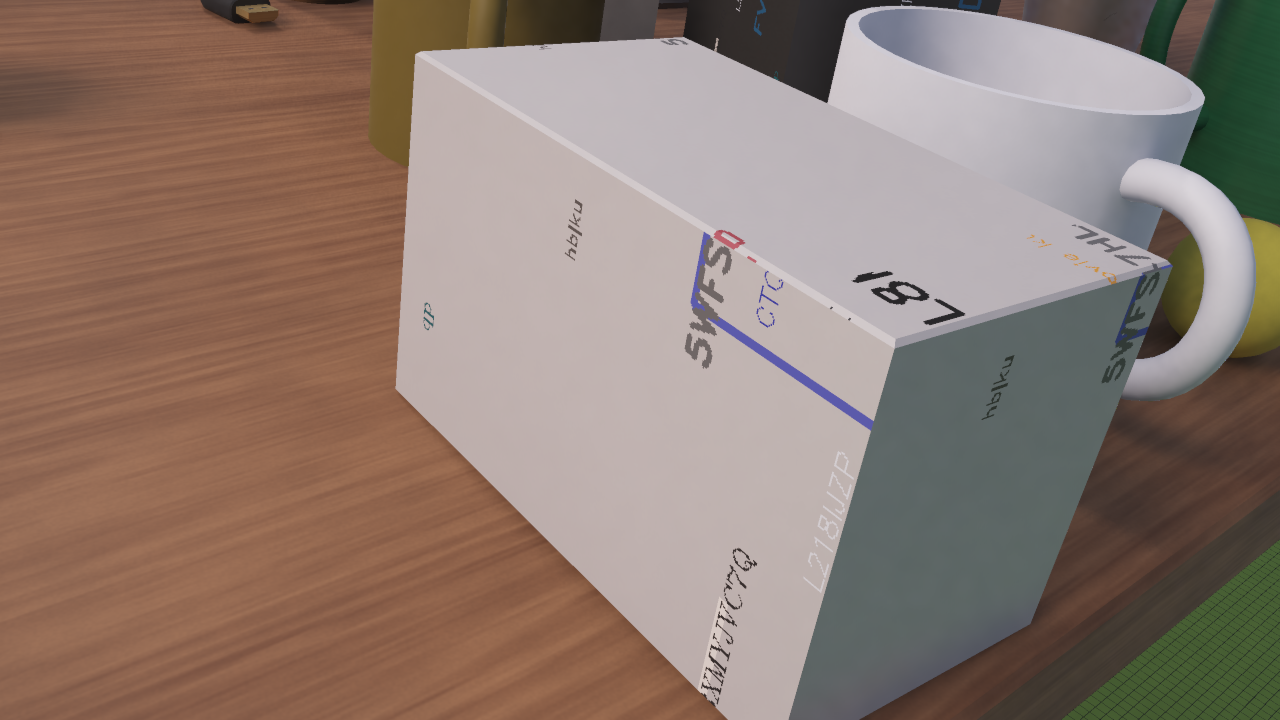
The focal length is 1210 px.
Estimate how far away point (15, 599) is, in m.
0.20
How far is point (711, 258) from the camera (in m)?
0.18
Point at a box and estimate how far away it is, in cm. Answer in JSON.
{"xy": [757, 361], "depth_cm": 17.4}
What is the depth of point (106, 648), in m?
0.19
